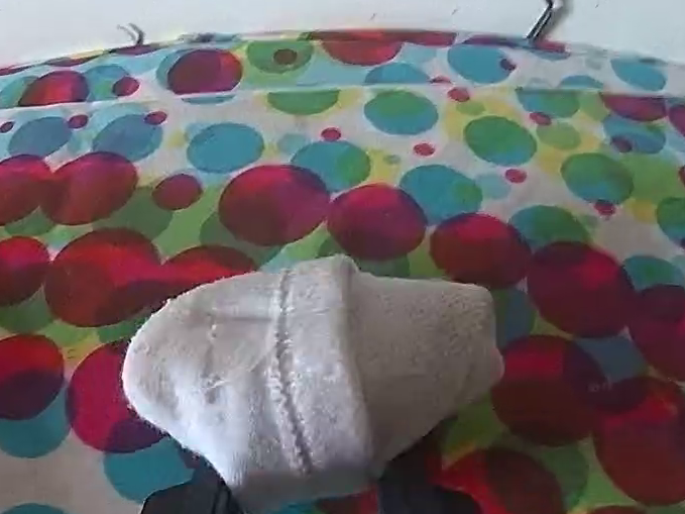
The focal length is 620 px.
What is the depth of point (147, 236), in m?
0.18
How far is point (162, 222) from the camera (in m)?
0.18
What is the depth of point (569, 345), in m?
0.15
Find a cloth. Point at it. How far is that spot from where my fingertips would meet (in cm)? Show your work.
Where the fingertips would meet: at (315, 452), depth ≈ 12.9 cm
Cloth: at (299, 378), depth ≈ 9.9 cm
Forward = object depth - fingertip depth = 9.9 - 12.9 = -3.0 cm
Right of the fingertips ≈ -0.3 cm
Down from the fingertips ≈ -2.1 cm
Distance = √(forward² + right² + down²) = √((-3.0)² + (-0.3)² + (-2.1)²) = 3.7 cm
